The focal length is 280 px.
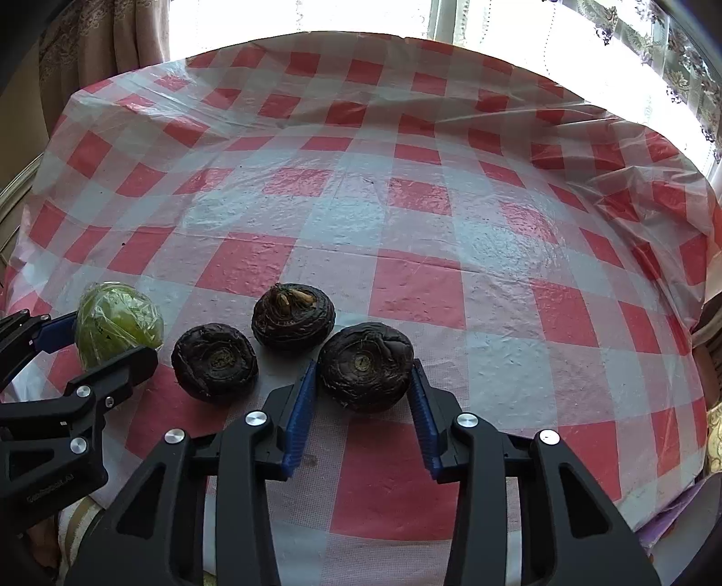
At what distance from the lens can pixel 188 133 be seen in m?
0.288

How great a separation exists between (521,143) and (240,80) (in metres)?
0.501

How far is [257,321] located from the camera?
0.418ft

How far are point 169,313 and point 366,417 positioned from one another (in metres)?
0.133

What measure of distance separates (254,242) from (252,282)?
3.9 centimetres

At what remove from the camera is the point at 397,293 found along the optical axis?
16.3cm

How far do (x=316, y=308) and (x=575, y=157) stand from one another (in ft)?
1.527

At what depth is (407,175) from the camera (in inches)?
10.34

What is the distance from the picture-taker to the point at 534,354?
141 millimetres

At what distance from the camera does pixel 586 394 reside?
4.87 inches

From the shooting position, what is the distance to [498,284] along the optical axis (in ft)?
0.572

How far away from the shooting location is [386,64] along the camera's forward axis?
35.6 centimetres

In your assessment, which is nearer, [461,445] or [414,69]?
[461,445]

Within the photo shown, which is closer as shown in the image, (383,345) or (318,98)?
(383,345)

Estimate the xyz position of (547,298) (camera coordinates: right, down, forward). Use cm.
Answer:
(13.4, 0.0, 17.0)

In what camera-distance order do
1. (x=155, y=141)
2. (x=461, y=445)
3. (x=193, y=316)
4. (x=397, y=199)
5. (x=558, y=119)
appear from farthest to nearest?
(x=558, y=119) > (x=155, y=141) > (x=397, y=199) > (x=193, y=316) > (x=461, y=445)

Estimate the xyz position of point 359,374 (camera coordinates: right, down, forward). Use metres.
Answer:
(-0.001, 0.030, 0.108)
